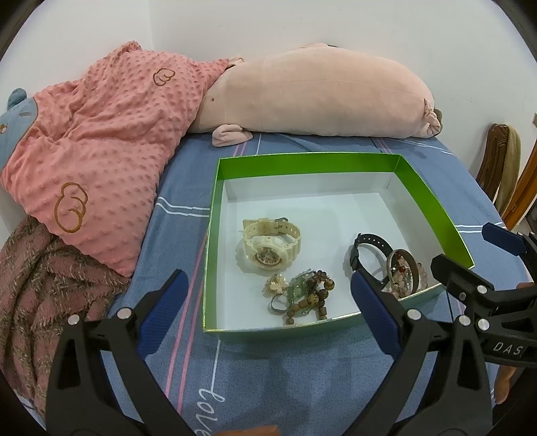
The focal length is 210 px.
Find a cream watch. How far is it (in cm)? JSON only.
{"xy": [269, 252], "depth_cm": 20.6}
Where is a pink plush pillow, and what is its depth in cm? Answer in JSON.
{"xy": [323, 90], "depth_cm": 35.5}
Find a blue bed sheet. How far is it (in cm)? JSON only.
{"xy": [310, 388], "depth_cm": 13.9}
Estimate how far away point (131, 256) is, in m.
0.21
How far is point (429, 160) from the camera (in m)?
0.40
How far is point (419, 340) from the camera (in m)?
0.05
